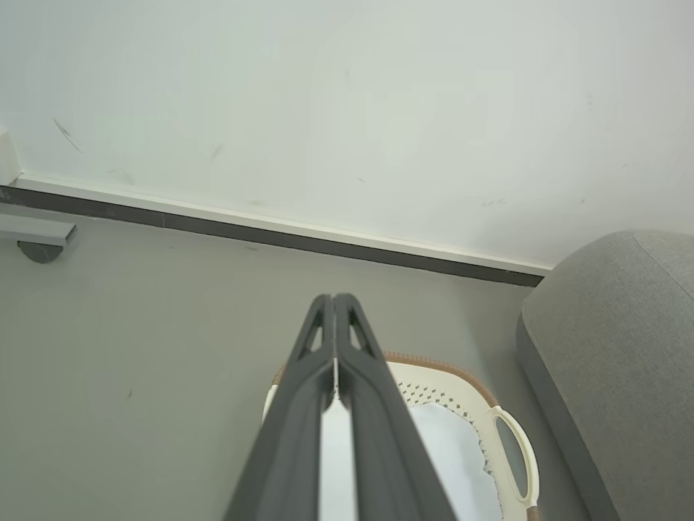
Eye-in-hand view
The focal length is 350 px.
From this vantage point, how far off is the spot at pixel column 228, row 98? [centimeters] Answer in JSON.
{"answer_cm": 59.9}
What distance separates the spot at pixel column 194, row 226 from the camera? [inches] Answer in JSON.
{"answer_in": 29.7}
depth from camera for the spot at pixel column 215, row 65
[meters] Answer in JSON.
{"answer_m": 0.564}
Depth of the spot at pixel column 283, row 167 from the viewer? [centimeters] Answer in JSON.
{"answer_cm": 69.2}
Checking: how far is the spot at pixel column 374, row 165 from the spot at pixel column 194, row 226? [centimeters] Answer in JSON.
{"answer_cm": 40.5}
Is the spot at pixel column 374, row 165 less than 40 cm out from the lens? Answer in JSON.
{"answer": false}
